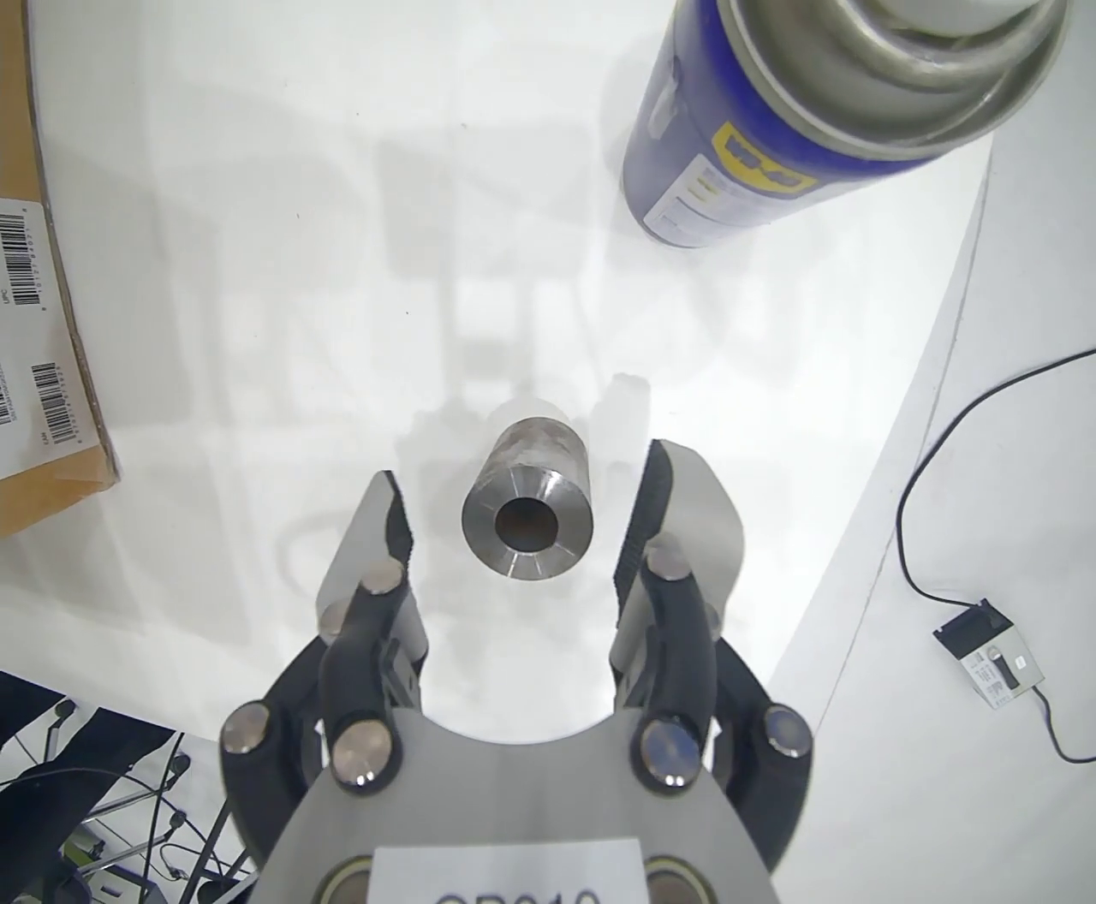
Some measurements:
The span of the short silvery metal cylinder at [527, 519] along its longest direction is six centimetres.
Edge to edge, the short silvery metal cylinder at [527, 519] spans four centimetres.
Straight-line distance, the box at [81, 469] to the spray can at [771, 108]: twenty-six centimetres.
